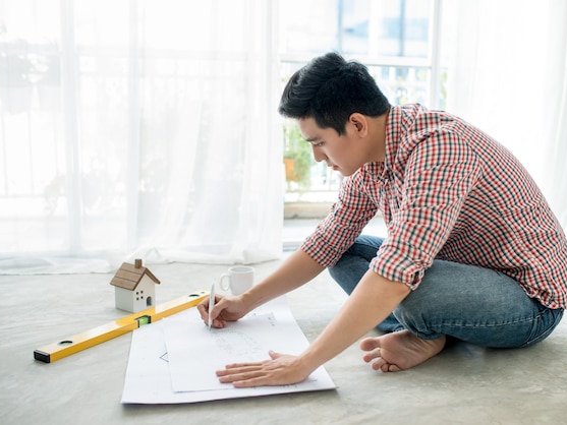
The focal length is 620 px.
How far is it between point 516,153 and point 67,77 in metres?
2.00

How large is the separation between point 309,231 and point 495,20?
1.37 meters

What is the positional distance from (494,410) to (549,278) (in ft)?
1.03

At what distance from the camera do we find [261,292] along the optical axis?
1499 mm

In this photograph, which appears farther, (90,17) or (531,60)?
(531,60)

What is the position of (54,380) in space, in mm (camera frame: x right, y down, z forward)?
(-479, 353, 1303)

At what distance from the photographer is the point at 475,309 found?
126cm

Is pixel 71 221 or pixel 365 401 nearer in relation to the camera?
pixel 365 401

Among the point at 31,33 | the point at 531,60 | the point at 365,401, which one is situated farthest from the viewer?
the point at 531,60

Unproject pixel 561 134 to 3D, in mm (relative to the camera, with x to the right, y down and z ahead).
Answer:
(1295, -363, 2859)

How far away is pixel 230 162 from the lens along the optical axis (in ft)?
8.21

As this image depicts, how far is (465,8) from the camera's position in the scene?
8.86ft

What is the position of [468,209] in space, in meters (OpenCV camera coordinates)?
(0.39, -0.01, 1.30)

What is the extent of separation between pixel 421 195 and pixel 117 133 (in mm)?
1573

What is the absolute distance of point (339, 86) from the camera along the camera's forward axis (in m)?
1.23

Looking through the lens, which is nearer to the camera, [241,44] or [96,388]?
[96,388]

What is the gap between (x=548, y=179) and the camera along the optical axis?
114 inches

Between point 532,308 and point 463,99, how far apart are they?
5.46 ft

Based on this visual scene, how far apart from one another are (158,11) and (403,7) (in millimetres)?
1100

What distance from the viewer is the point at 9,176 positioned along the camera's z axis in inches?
93.2

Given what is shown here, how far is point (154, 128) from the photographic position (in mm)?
2421

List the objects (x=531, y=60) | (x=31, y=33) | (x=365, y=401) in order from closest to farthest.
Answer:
(x=365, y=401) < (x=31, y=33) < (x=531, y=60)

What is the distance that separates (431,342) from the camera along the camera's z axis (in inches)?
54.3
